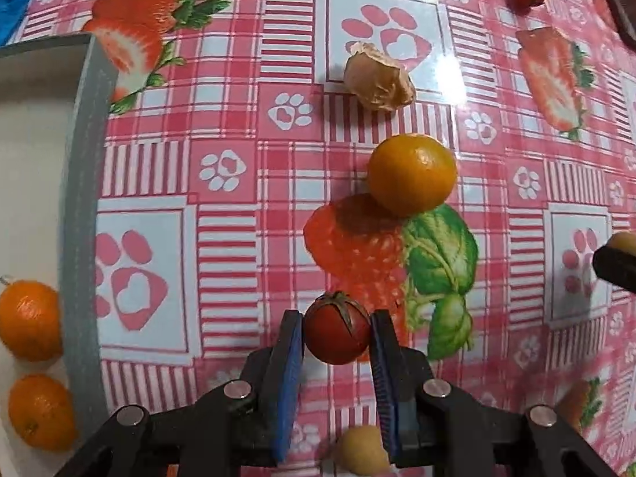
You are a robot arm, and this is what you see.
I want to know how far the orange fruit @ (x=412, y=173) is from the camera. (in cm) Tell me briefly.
The orange fruit @ (x=412, y=173) is at a depth of 13.0 centimeters.

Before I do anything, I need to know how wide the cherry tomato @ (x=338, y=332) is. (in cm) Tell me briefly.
The cherry tomato @ (x=338, y=332) is approximately 2.2 centimeters in width.

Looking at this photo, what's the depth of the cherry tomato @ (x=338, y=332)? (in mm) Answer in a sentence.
Seen from the camera, the cherry tomato @ (x=338, y=332) lies at a depth of 107 millimeters.

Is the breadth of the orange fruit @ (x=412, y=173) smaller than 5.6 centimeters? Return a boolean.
True

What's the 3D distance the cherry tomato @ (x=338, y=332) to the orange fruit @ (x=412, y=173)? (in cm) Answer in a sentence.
A straight line from the cherry tomato @ (x=338, y=332) to the orange fruit @ (x=412, y=173) would be 6.4 centimeters long.

